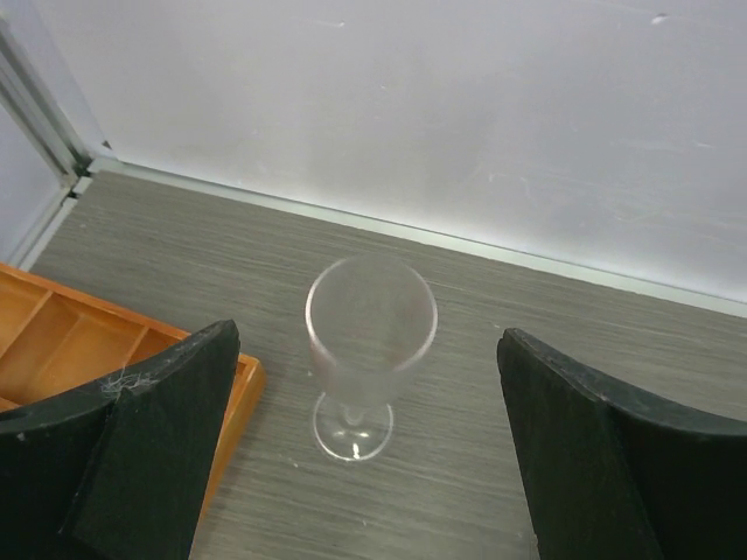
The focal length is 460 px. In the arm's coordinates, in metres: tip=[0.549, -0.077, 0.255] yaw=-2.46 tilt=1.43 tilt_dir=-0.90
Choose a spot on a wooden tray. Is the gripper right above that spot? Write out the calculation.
Wooden tray: pixel (65, 337)
Where the gripper would land: (359, 372)
Offset right in the picture ≈ -0.234 m
Offset up in the picture ≈ 0.093 m
Picture right, in the arm's axes = (cos(yaw), sin(yaw)) = (cos(-2.46), sin(-2.46)) = (-0.777, -0.630)
Picture up, in the arm's axes = (-sin(yaw), cos(yaw)) = (0.630, -0.777)
Move = offset right * picture right + offset up * picture up = -0.234 * (-0.777, -0.630) + 0.093 * (0.630, -0.777) = (0.240, 0.075) m
Target = tip + move = (0.549, -0.077) + (0.240, 0.075) = (0.789, -0.002) m
Length of the move = sqrt(0.240^2 + 0.075^2) = 0.251 m
Lined up (within 0.02 m)? 0.251 >= 0.02, so no
